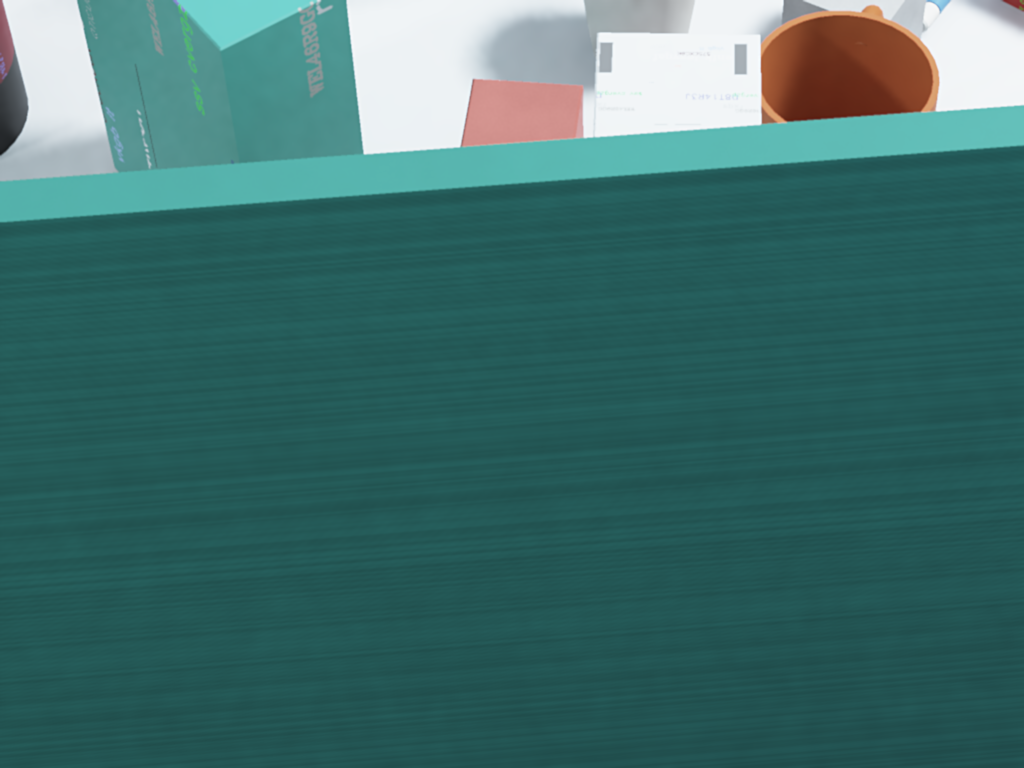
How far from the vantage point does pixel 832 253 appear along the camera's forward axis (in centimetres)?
95.2

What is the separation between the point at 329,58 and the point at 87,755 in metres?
0.37

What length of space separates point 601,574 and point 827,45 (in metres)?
0.26

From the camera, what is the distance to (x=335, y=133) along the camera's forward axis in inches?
42.90

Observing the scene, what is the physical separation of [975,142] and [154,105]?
0.39 metres

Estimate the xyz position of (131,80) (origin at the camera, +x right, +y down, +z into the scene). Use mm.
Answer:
(-171, -136, 1139)

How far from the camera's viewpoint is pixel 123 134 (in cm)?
119.5

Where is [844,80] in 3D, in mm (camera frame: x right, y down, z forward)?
(154, -140, 1173)

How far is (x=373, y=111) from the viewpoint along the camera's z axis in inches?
49.47

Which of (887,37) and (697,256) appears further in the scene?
(887,37)

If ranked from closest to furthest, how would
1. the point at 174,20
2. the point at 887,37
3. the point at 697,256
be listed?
the point at 697,256 → the point at 174,20 → the point at 887,37

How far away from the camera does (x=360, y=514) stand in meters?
1.06

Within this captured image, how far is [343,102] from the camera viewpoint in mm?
1079

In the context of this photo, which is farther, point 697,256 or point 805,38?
point 805,38

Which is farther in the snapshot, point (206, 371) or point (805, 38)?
point (805, 38)

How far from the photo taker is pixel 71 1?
131.2cm

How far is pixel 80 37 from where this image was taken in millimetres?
1295

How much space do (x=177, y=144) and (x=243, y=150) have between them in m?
0.08

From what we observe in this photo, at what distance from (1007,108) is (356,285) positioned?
0.25m

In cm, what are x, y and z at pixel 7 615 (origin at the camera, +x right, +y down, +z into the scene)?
(-21.9, 10.1, 110.3)

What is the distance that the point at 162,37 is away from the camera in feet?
3.51

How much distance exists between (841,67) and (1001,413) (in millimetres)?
208

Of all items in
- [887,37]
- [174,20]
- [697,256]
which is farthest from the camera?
[887,37]
